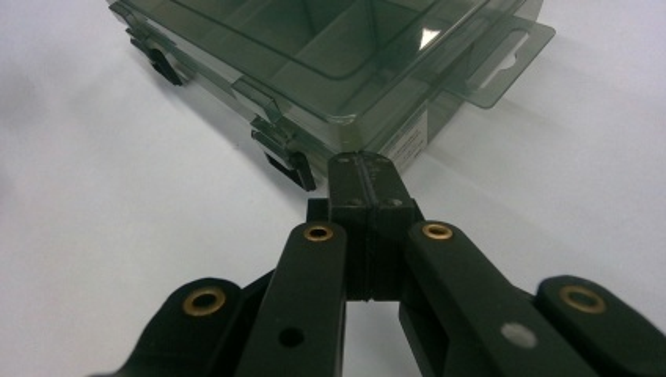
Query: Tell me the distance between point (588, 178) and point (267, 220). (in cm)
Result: About 13 centimetres.
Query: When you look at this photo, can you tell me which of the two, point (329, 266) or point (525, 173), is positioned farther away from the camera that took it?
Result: Point (525, 173).
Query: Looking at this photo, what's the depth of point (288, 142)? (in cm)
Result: About 12 centimetres.
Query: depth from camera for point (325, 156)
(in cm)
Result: About 12 centimetres.
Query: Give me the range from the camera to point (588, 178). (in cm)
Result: About 13 centimetres.
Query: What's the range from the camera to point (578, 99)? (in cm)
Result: About 14 centimetres.
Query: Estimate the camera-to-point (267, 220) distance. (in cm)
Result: About 15 centimetres.
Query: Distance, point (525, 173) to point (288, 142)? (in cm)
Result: About 9 centimetres.
